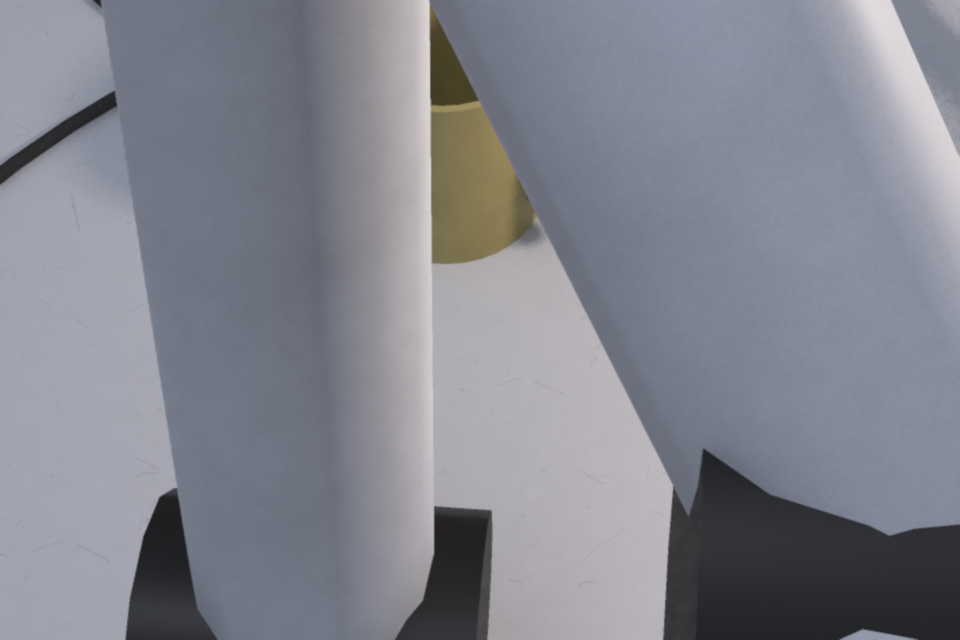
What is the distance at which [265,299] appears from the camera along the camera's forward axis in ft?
1.272

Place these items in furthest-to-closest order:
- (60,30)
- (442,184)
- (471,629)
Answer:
(60,30) > (442,184) > (471,629)

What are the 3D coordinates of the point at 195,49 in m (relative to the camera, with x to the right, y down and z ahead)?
(-0.053, -0.051, 0.345)

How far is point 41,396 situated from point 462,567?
10.15 inches

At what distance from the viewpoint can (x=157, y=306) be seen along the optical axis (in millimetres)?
409

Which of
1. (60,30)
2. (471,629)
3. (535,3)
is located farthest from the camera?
(60,30)

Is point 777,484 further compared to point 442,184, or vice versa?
point 442,184

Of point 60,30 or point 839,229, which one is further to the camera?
point 60,30

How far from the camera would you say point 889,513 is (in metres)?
0.284

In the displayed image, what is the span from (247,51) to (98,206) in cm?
41.9

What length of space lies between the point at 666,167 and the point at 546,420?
420 millimetres

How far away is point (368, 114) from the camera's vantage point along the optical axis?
36.3cm

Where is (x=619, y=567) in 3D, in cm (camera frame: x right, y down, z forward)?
(4.9, 8.8, 65.2)

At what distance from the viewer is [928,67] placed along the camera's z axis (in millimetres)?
791

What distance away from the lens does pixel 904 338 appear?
10.92 inches

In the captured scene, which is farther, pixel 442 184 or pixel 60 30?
pixel 60 30

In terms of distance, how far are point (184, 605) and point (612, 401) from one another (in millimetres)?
244

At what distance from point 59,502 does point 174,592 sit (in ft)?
0.621

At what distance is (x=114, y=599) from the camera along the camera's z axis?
645mm

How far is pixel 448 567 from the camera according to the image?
49.7 centimetres

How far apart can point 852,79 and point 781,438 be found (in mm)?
56

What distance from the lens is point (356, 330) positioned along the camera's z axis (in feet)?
1.316

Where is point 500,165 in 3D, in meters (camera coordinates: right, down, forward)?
(0.008, -0.058, 0.691)
